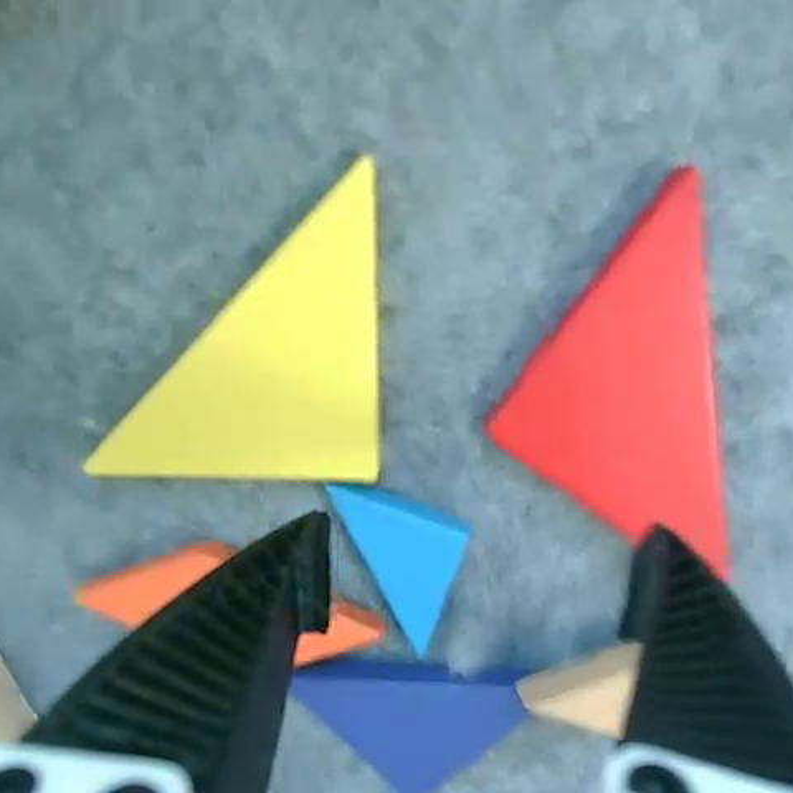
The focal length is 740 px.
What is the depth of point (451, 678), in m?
0.180
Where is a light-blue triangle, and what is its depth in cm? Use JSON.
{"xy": [403, 559], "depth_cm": 17.1}
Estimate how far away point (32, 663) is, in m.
0.195
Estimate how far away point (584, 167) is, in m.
0.156
